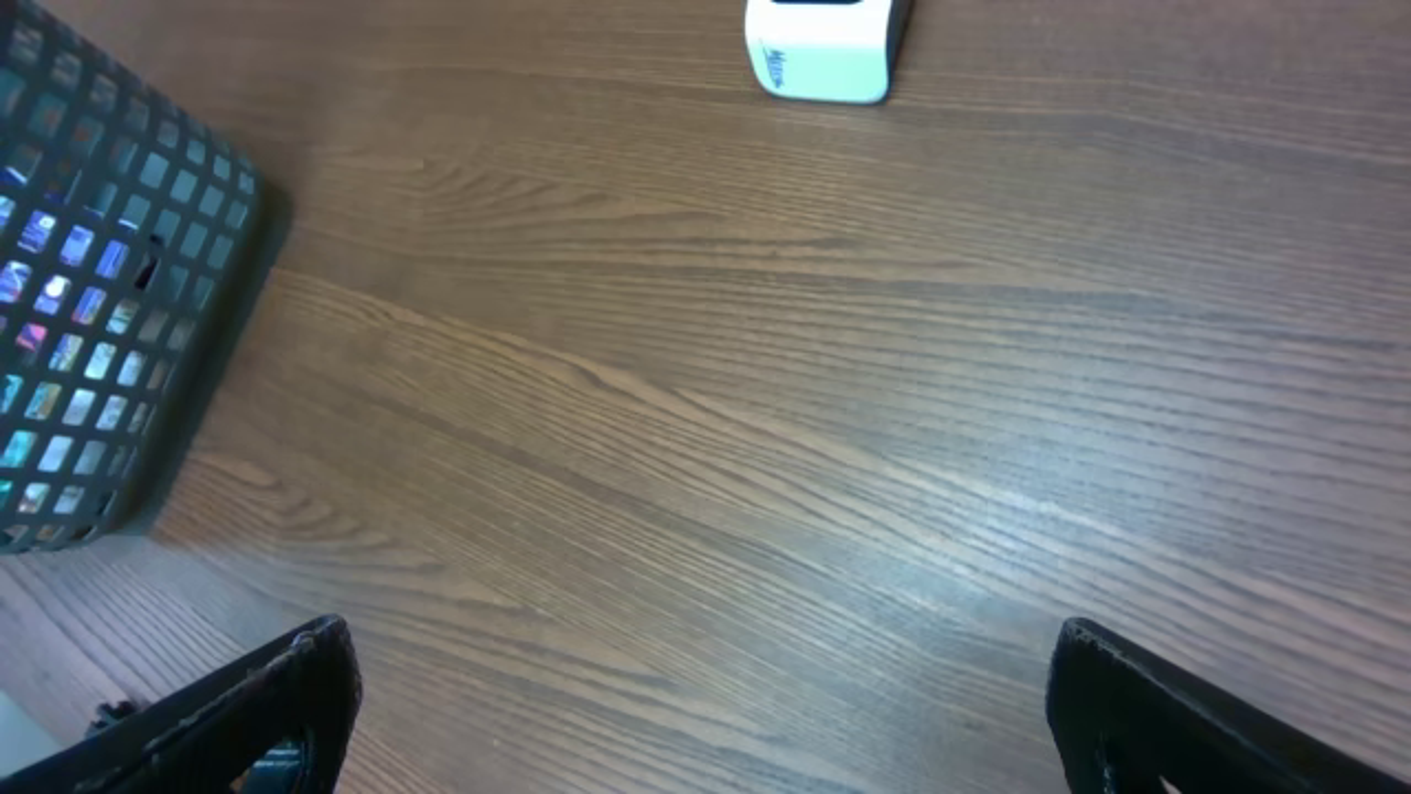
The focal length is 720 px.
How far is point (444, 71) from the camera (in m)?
0.61
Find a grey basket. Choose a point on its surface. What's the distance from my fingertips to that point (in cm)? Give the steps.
Where the fingertips would meet: pixel (697, 656), depth: about 9.5 cm
Grey basket: pixel (135, 197), depth: about 50.3 cm
Forward = object depth - fingertip depth = 50.3 - 9.5 = 40.8 cm
Right of the fingertips: about -40.0 cm
Down from the fingertips: about -17.4 cm
Distance = sqrt(forward^2 + right^2 + down^2) = sqrt(40.8^2 + (-40.0)^2 + (-17.4)^2) = 59.7 cm
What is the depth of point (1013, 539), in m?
0.36
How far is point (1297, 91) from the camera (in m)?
0.37
